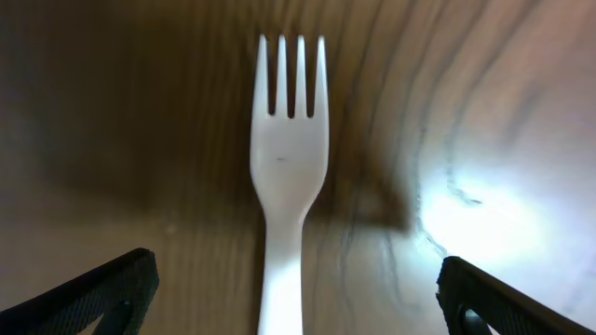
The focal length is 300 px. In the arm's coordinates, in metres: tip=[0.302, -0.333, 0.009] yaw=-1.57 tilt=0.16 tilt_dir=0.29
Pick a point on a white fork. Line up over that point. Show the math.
White fork: at (290, 159)
Where the gripper would land: (297, 248)
Error right in the image ≈ -0.002 m
Error up in the image ≈ 0.033 m
Image right, in the arm's axes = (cos(yaw), sin(yaw)) = (cos(-1.57), sin(-1.57)) = (0.001, -1.000)
Image up, in the arm's axes = (-sin(yaw), cos(yaw)) = (1.000, 0.001)
Move = error right · image right + error up · image up = -0.002 · (0.001, -1.000) + 0.033 · (1.000, 0.001) = (0.033, 0.002) m
New position = tip + move = (0.302, -0.333) + (0.033, 0.002) = (0.335, -0.331) m
Distance to move = √(0.033² + 0.002²) = 0.033 m
Already lined up (within 0.02 m)? 0.033 ≥ 0.02, so no
